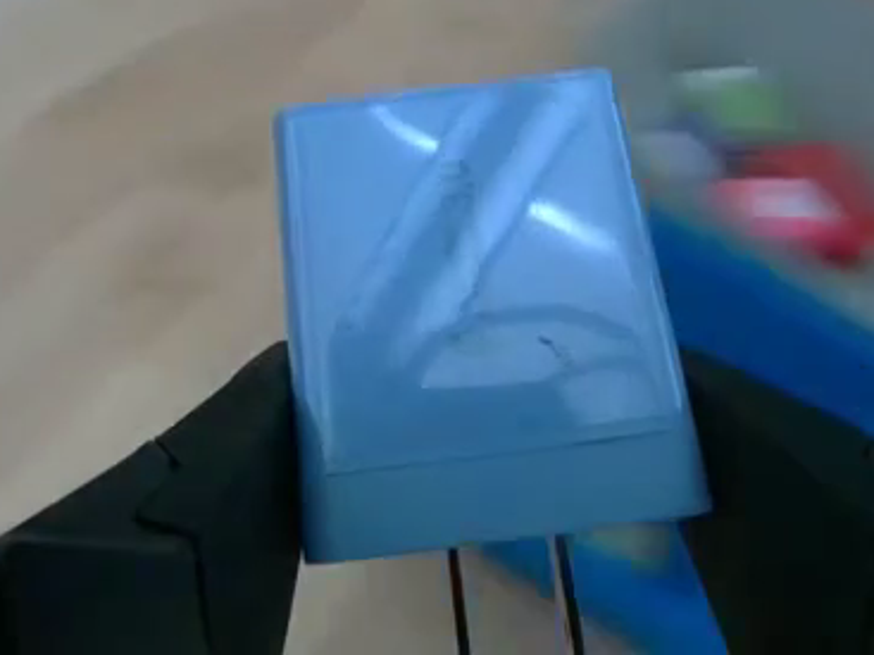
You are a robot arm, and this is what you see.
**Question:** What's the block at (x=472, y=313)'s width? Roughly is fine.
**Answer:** 44 millimetres

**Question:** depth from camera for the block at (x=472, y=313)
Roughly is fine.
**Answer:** 90 millimetres

